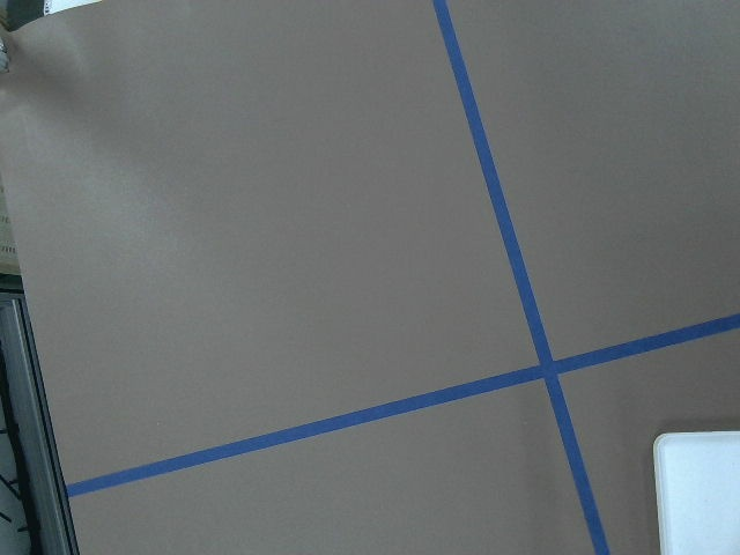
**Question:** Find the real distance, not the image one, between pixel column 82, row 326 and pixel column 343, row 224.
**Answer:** Roughly 23.4 cm.

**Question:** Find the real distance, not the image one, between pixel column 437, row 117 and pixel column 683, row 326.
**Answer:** Roughly 24.2 cm.

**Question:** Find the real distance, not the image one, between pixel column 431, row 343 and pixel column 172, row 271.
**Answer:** Roughly 21.9 cm.

